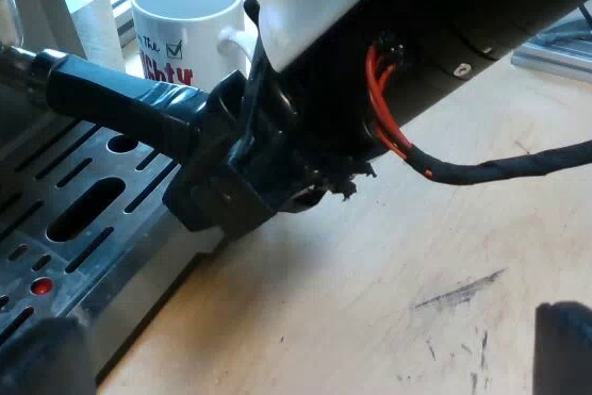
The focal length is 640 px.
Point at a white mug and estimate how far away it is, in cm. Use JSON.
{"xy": [186, 23], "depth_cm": 44.5}
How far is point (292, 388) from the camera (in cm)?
34.9
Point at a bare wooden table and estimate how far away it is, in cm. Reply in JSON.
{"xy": [373, 316], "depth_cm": 38.4}
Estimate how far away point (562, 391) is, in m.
0.109
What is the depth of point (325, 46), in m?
0.226
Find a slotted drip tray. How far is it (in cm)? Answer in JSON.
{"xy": [11, 252], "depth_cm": 34.0}
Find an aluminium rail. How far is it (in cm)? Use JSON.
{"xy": [575, 50], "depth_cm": 57.2}
